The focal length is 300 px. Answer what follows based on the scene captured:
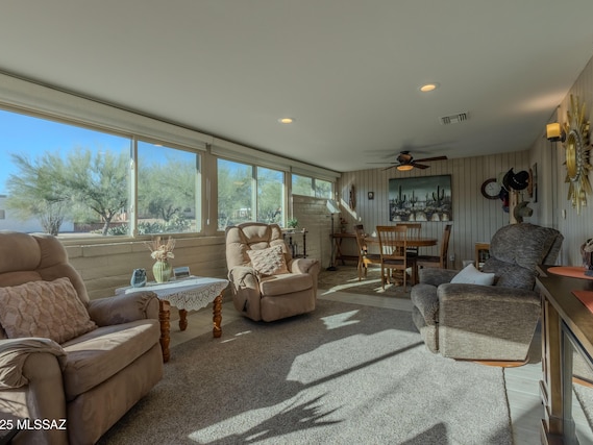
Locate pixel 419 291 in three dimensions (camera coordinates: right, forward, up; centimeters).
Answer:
(107, 252, -60)

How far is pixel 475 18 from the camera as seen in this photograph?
172 centimetres

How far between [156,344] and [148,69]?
2.02 meters

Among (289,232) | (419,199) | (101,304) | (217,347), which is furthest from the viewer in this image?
(419,199)

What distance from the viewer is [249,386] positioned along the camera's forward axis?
2017 mm

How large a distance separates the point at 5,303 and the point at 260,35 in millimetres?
2133

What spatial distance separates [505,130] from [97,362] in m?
5.01

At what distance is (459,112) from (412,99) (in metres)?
0.74

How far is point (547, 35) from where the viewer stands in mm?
1875

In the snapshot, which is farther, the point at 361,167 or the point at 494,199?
the point at 361,167

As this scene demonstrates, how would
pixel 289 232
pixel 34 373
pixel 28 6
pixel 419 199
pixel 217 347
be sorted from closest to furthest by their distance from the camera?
pixel 34 373
pixel 28 6
pixel 217 347
pixel 289 232
pixel 419 199

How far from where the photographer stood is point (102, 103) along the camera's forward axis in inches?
115

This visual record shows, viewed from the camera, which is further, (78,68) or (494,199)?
(494,199)

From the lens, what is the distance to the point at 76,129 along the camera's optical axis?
2.90 meters

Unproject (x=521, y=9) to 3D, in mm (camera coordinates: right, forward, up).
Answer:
(1292, 1639, 1218)

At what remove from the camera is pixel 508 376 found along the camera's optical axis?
2.01 m

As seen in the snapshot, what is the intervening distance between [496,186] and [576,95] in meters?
3.43

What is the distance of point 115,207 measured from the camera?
124 inches

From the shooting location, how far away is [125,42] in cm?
197

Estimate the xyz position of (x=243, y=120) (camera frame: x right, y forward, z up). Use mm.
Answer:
(-618, 3506, 1201)

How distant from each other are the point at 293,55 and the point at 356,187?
17.4ft

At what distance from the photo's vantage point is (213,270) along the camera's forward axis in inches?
159

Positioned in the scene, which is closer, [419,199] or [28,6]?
[28,6]
